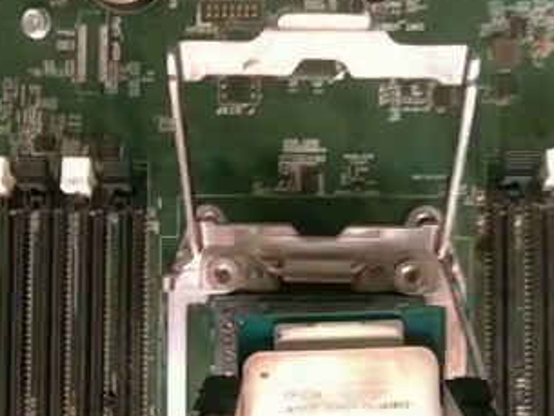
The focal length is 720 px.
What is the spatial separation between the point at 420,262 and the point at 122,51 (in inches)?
3.68

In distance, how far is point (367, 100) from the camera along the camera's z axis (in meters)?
0.18

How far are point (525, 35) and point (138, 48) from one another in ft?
0.33

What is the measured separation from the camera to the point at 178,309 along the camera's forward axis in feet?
0.62

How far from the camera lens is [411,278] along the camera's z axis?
0.18m

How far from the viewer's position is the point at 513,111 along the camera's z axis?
0.18 m

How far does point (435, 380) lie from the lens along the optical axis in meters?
0.16

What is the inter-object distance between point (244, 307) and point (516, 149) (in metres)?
0.08

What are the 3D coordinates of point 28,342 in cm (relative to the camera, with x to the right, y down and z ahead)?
(-6.4, 3.4, 19.1)

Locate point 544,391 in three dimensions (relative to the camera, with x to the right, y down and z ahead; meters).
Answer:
(0.067, 0.046, 0.184)

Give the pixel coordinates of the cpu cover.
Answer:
(324, 44)

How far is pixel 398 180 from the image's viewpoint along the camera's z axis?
186mm

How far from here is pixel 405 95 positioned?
184 mm

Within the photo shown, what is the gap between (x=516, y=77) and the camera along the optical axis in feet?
0.60

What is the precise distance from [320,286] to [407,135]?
0.04 meters
